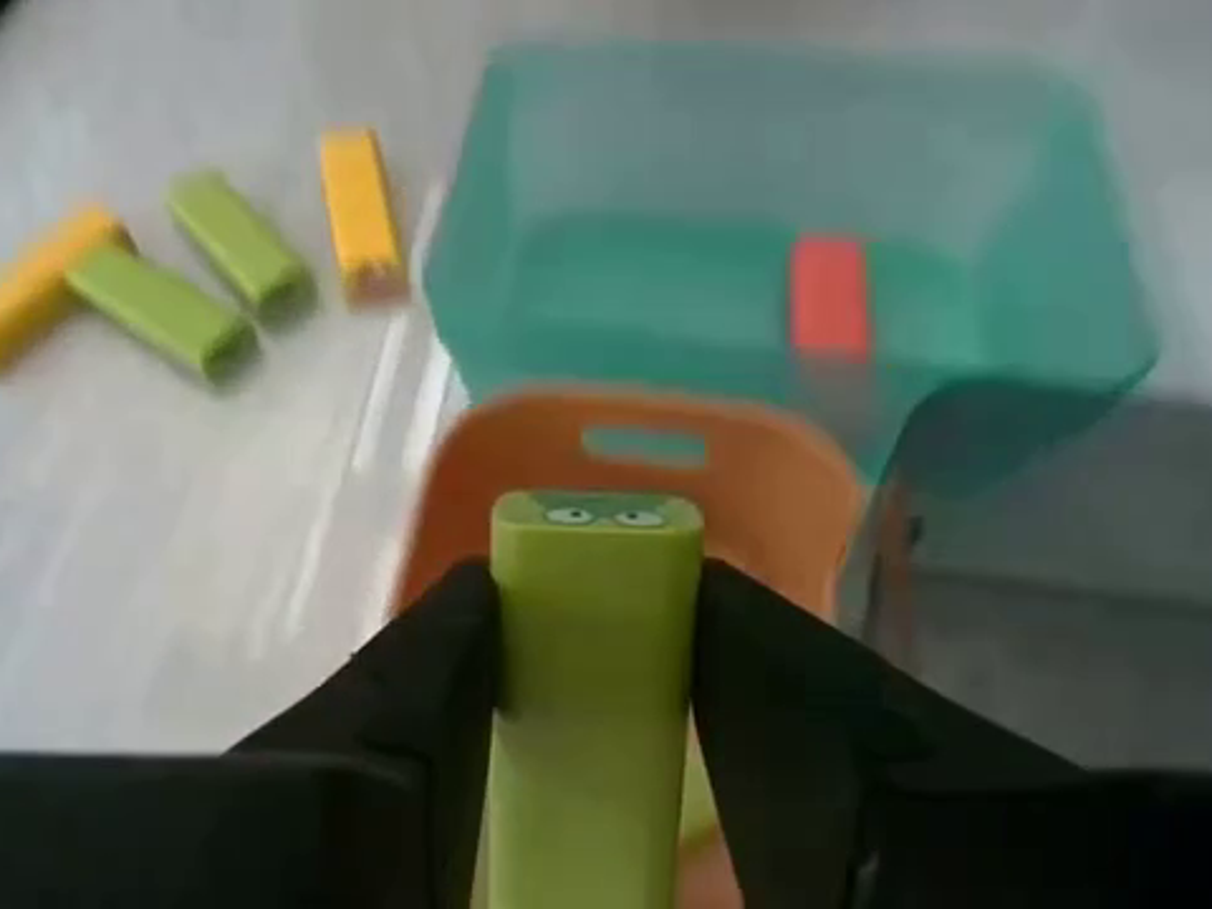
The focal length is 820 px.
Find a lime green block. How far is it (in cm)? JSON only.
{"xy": [589, 642], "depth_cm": 9.3}
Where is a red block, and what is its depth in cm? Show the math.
Location: (829, 291)
Edge pixels: (791, 299), (867, 299)
Size in pixels = 867 − 791 = 76 px
True size ≈ 2.5 cm
Distance from the camera = focal length × true size ÷ size in pixels = 820 × 2.5 ÷ 76 = 27.0 cm
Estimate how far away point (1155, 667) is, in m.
0.220
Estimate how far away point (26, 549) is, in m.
0.262
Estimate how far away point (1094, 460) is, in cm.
19.7
